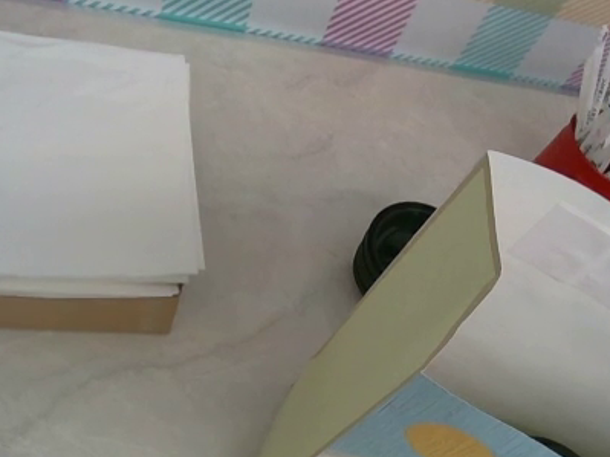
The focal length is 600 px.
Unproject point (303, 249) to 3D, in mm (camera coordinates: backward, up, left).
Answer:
(-511, -19, 1)

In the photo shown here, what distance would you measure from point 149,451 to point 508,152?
0.494 meters

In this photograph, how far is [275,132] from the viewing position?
0.576 metres

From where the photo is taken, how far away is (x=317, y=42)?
69.0 centimetres

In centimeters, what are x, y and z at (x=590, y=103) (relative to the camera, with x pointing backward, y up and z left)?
(-53.3, 11.3, -25.9)

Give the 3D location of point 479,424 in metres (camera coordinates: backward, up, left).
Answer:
(-0.174, -0.059, -0.052)

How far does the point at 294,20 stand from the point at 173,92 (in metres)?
0.236

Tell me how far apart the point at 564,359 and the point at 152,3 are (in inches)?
20.46

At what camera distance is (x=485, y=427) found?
0.567ft

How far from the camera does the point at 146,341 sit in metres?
0.426

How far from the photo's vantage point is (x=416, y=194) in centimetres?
58.7

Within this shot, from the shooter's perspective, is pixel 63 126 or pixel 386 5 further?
pixel 386 5

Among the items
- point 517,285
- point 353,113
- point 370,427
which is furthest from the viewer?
point 353,113

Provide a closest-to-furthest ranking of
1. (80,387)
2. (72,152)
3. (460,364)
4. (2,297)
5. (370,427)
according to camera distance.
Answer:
(370,427)
(460,364)
(2,297)
(80,387)
(72,152)

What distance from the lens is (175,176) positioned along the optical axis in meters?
0.436

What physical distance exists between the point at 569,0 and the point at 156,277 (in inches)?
22.99

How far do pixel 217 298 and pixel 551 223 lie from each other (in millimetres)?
276

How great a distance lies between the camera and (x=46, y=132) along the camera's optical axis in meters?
0.426

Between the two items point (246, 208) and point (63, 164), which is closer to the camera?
point (63, 164)

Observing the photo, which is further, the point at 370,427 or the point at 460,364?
the point at 460,364

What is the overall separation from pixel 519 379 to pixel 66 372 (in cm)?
28.7

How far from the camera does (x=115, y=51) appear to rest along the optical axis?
48.1cm

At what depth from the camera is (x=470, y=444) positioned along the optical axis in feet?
0.597
